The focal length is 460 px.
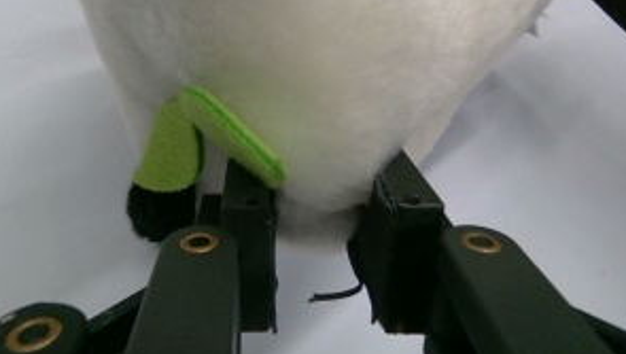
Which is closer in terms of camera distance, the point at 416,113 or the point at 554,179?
the point at 416,113

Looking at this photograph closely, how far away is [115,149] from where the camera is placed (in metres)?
0.160

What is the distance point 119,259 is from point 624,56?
0.450 meters

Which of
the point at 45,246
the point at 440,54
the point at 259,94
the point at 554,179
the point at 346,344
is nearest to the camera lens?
the point at 259,94

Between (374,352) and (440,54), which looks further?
(374,352)

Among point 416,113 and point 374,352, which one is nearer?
point 416,113

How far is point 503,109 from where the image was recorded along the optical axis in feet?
0.946

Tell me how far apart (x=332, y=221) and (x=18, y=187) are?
0.107m

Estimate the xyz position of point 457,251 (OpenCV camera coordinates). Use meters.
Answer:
(0.022, 0.011, 0.073)

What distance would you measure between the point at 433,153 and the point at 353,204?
0.514ft

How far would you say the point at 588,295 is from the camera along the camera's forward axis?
0.240 meters

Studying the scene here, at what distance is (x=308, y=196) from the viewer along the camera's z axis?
0.292ft

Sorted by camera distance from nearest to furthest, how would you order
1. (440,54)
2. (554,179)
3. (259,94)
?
(259,94), (440,54), (554,179)

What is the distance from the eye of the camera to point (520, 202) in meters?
0.252

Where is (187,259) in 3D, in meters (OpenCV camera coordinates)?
(-0.018, 0.012, 0.067)

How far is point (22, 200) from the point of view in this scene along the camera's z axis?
5.40 inches

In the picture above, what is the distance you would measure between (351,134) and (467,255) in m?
0.028

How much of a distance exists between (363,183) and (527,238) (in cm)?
18.2

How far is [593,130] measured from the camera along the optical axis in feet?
1.068

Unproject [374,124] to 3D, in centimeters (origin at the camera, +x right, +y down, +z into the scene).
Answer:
(1.1, -1.0, 8.4)

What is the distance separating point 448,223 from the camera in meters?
0.082

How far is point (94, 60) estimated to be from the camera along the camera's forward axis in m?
0.172
